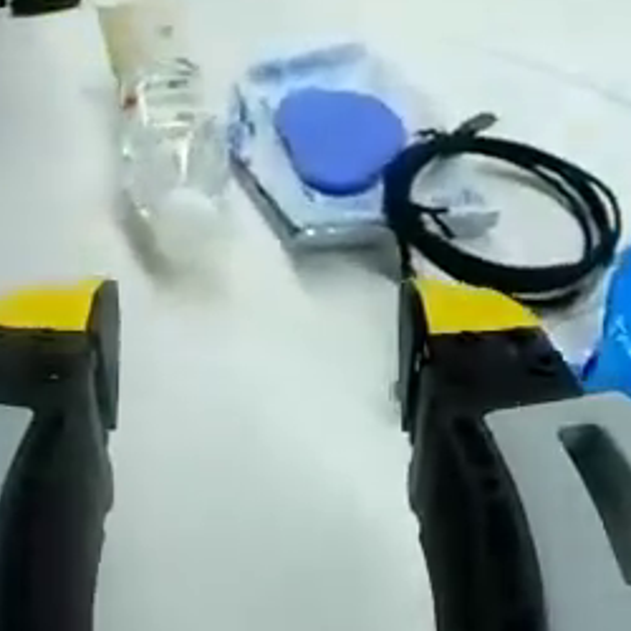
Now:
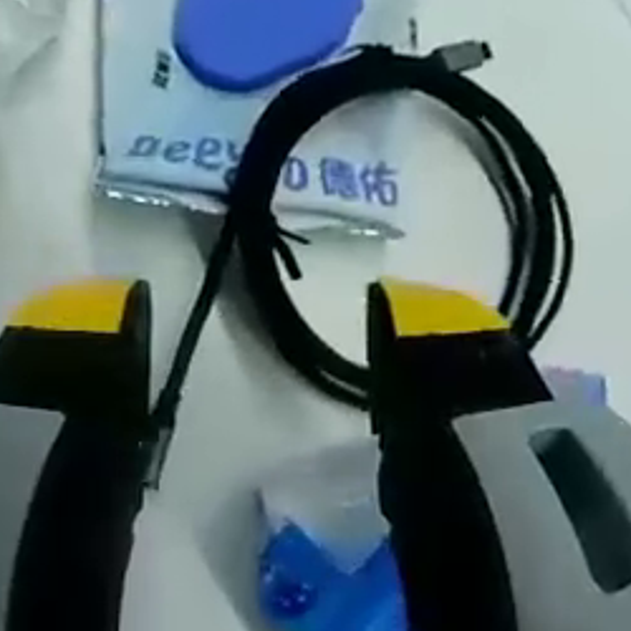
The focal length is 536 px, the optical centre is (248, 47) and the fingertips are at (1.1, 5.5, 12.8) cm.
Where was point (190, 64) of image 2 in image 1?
[319, 187]
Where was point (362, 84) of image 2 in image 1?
[430, 154]
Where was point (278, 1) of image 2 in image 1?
[356, 141]
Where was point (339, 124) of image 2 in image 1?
[428, 181]
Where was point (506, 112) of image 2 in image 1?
[529, 148]
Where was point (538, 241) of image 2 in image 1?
[592, 202]
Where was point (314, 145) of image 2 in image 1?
[419, 193]
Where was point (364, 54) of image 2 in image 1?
[425, 137]
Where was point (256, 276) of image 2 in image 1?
[437, 258]
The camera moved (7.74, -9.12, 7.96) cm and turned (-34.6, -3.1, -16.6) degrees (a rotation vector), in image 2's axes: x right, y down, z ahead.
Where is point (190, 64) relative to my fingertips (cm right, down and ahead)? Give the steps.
Same point in image 1: (319, 187)
Lens distortion: small
Corrected for the turn = (319, 187) rotated by (34.6, 3.1, 16.6) degrees = (355, -123)
Parallax in y = -123 - 64 = -187 px
Pixels from centre = -123 - 47 = -170 px
Depth = (focal length * move down - pixels from centre * move ahead) / parallax = (536 * (-9.12) - (-170) * 7.96) / (-187) = (-4888.32 - (-1353.2)) / (-187) = -3535.12 / (-187) = 18.9 cm
Right of the camera = (x - centre x) * depth / focal length = (190 - 248) * 18.9 / 536 = -2.0 cm
Down from the camera = (y - centre y) * depth / focal length = (64 - 47) * 18.9 / 536 = 0.6 cm
Offset = (right, down, depth) - fingertips = (-2.0, 0.6, 18.9) - (1.1, 5.5, 12.8) = (-3.1, -4.9, 6.1) cm
Between the fingers? no
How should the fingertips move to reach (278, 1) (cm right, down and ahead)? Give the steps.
Same point in image 1: (356, 141)
Lens distortion: small
Corrected for the turn = (356, 141) rotated by (34.6, 3.1, 16.6) degrees = (411, -159)
Parallax in y = -159 - 1 = -160 px
Pixels from centre = -159 - 47 = -206 px
Depth = (focal length * move down - pixels from centre * move ahead) / parallax = (536 * (-9.12) - (-206) * 7.96) / (-160) = (-4888.32 - (-1639.76)) / (-160) = -3248.56 / (-160) = 20.3 cm
Right of the camera = (x - centre x) * depth / focal length = (278 - 248) * 20.3 / 536 = 1.1 cm
Down from the camera = (y - centre y) * depth / focal length = (1 - 47) * 20.3 / 536 = -1.7 cm
Offset = (right, down, depth) - fingertips = (1.1, -1.7, 20.3) - (1.1, 5.5, 12.8) = (0.0, -7.2, 7.5) cm
Between the fingers? no
